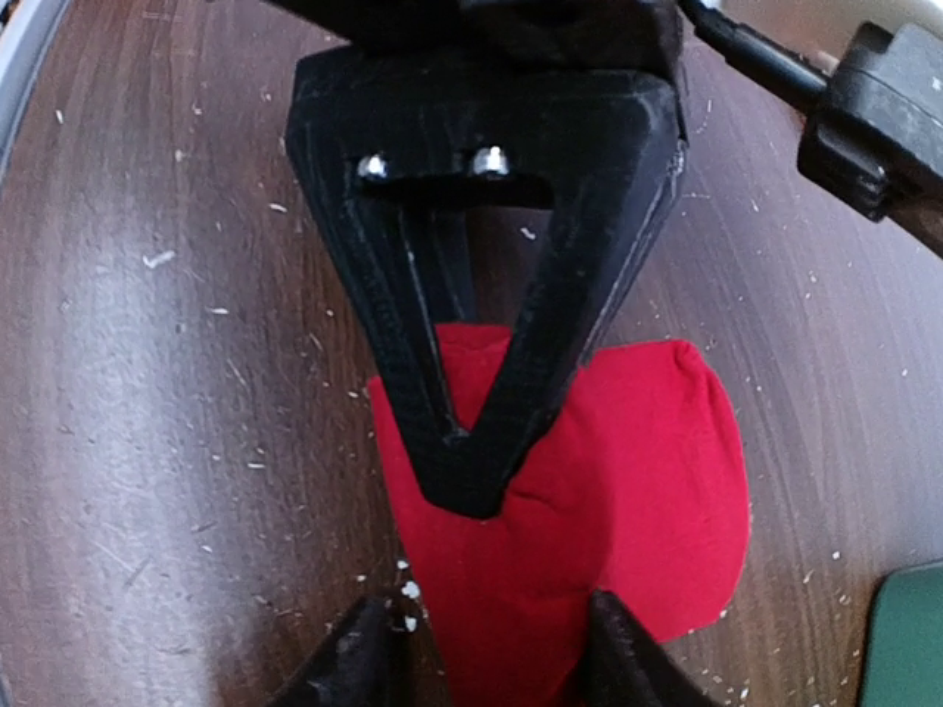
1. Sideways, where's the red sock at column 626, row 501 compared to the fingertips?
3.7 cm to the right
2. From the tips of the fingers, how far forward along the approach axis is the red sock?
roughly 3.3 cm
